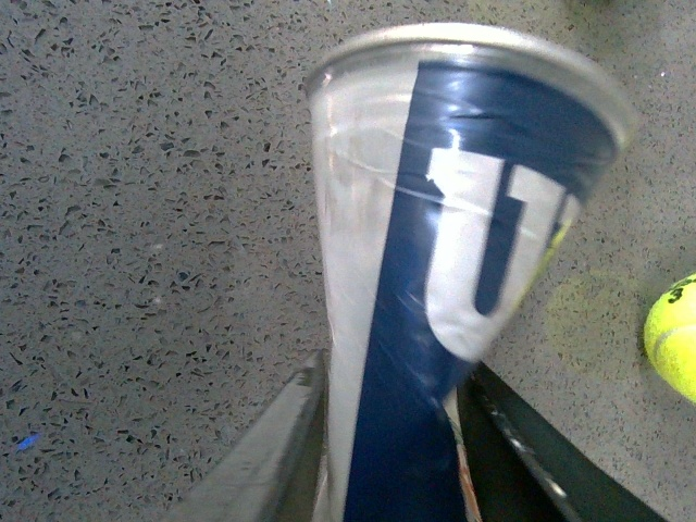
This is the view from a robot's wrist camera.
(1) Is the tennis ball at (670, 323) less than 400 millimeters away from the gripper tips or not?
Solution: yep
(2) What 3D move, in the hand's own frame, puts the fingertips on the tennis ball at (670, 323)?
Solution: right 142 millimeters, down 54 millimeters, forward 85 millimeters
